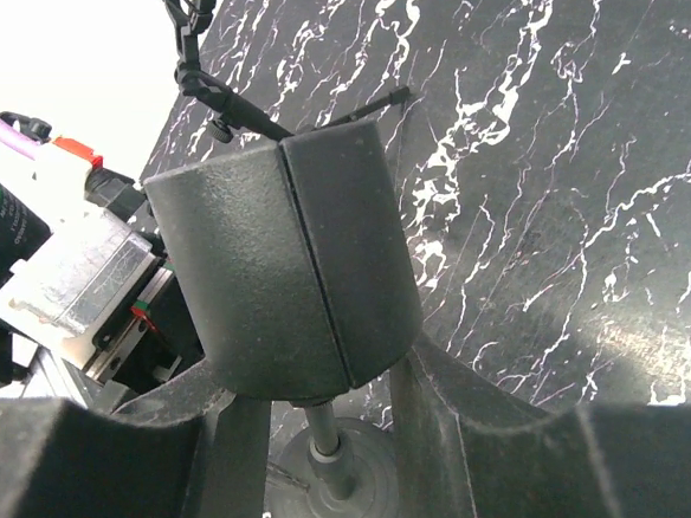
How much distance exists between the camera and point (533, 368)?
32.8 cm

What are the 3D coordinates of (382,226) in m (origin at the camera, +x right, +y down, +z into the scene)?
(0.008, -0.007, 0.100)

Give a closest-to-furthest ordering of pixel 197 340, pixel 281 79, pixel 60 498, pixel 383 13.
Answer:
pixel 60 498
pixel 197 340
pixel 383 13
pixel 281 79

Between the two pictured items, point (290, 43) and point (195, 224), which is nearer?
point (195, 224)

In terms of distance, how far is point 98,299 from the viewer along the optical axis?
168 mm

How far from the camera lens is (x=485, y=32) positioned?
1.372ft

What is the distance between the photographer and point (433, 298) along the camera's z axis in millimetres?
386

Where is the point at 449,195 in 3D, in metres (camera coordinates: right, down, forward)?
(0.089, -0.054, 0.401)

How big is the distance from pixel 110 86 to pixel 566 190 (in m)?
0.667

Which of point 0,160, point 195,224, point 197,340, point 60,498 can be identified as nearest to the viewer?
point 60,498

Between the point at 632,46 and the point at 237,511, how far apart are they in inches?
15.84

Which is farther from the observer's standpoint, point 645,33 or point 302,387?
point 645,33

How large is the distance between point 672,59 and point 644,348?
0.202 m

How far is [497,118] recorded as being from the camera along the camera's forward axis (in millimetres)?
391

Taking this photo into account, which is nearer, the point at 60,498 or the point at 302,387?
the point at 60,498

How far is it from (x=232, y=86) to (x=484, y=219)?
42.8cm

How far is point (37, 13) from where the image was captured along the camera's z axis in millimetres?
606

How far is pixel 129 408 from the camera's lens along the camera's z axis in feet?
0.243

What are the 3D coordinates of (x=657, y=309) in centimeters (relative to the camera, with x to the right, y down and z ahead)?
(19.8, 3.2, 29.3)

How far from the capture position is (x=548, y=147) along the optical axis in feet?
1.182

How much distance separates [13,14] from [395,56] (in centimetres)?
50.7

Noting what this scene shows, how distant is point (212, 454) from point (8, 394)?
0.948 metres

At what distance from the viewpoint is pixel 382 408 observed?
1.273ft
